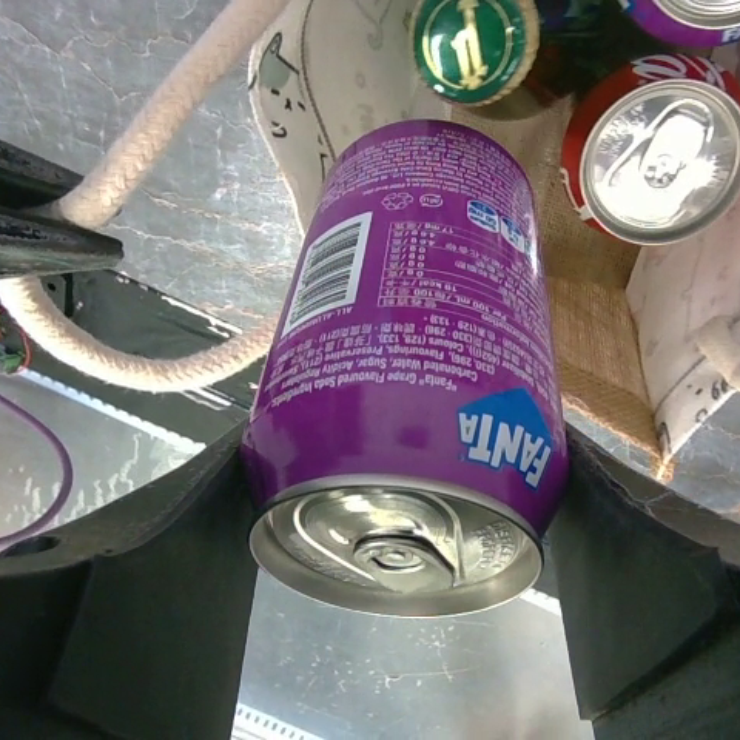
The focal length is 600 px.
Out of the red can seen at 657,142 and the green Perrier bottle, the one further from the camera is the red can.
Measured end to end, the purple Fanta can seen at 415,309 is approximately 0.117 meters.
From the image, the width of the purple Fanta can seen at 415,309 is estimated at 0.058 meters.
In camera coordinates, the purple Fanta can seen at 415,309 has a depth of 0.107 meters.
